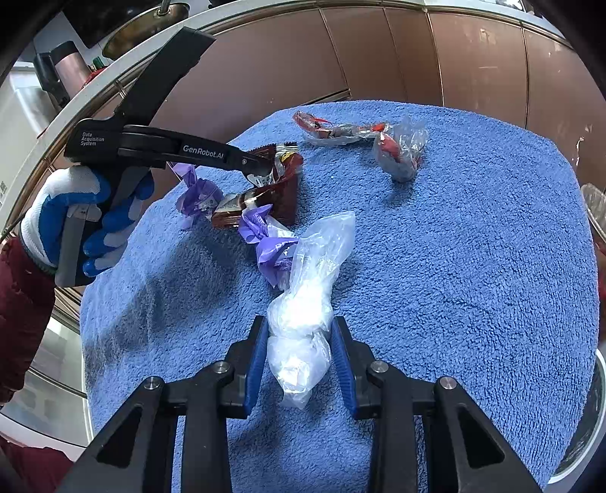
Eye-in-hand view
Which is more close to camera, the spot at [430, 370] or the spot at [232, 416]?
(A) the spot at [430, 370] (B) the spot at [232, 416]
B
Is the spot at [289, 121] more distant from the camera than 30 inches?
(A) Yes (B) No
B
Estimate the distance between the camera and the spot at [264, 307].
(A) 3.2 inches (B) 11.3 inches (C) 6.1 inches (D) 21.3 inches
C
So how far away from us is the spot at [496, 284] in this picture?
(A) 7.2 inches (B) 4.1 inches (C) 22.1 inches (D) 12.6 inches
B
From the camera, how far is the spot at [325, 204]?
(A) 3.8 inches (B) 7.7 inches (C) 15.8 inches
B
